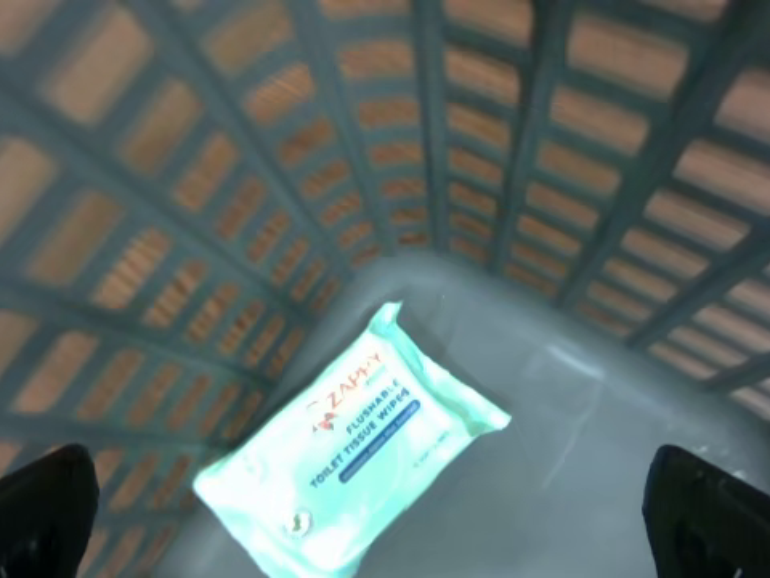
How far must the jaws travel forward to reach the level of the pack, in cm? Answer in a sentence.
=> Ignoring sideways offset, the pack is ahead of the fingertips along the gripper's axis by 11.3 centimetres.
Need the left-right offset of the pack wrt the fingertips. Report lengths in cm. Answer in a sentence.
=> Laterally, the pack lies away from the gripper tips by 1.0 centimetres to the left.
